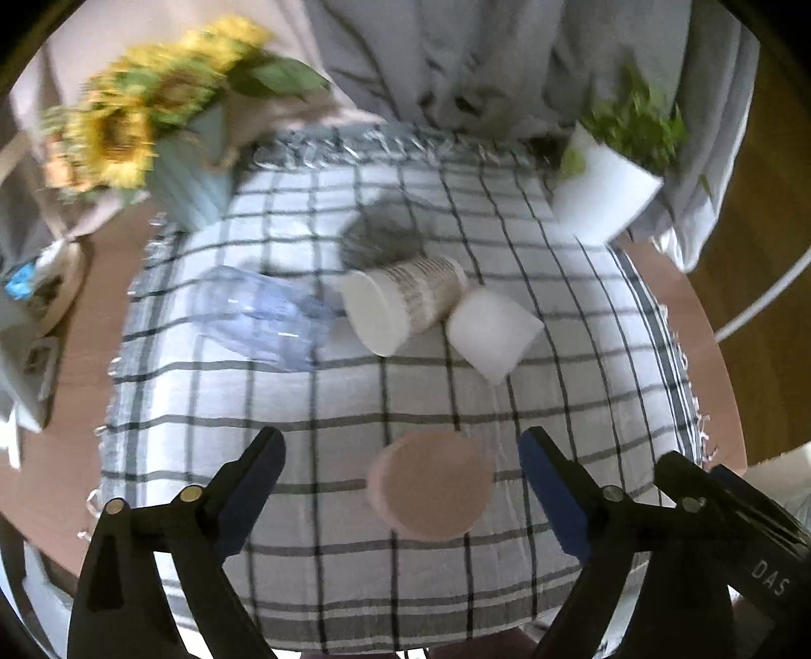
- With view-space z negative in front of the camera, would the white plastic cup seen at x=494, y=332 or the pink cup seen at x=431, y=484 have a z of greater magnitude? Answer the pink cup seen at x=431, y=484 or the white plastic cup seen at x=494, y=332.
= the white plastic cup
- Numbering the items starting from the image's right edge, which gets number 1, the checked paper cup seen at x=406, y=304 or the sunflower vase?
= the checked paper cup
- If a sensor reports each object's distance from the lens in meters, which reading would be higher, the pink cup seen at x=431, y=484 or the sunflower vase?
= the sunflower vase
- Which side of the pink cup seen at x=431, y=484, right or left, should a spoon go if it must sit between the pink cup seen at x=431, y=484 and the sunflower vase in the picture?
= left
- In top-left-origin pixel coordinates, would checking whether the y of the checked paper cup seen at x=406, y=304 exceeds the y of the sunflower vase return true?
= yes
